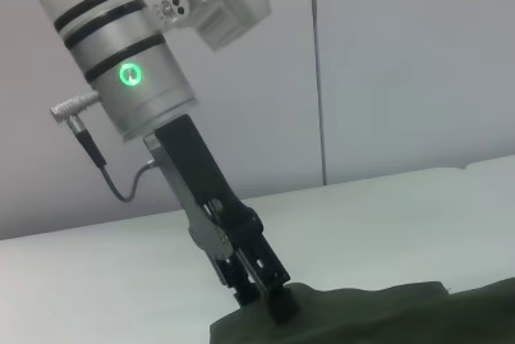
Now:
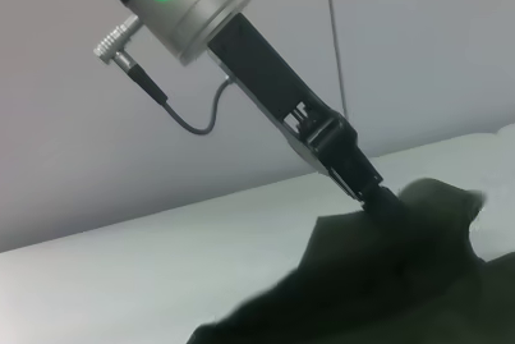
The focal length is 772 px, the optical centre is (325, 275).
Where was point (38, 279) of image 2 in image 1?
[6, 274]
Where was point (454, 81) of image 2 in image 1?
[427, 116]
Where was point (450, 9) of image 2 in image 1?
[429, 48]
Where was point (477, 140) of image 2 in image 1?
[445, 174]
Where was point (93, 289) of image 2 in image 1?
[61, 288]
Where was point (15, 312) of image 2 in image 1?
out of view
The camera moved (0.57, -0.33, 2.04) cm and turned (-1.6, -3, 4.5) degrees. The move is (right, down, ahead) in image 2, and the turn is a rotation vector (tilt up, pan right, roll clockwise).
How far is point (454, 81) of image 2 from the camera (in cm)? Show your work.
Same point in image 1: (427, 116)
Lens distortion: small
Without the rotation = (427, 116) rotated by (1.6, 3, -4.5) degrees = (455, 83)
Shift in y = 83 - 81 = 2 px, too small to triangulate
Depth ≈ 85.0 cm
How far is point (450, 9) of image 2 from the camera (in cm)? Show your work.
Same point in image 1: (429, 48)
Lens distortion: small
Without the rotation = (429, 48) rotated by (1.6, 3, -4.5) degrees = (452, 13)
Shift in y = 13 - 9 = 4 px, too small to triangulate
Depth ≈ 81.6 cm
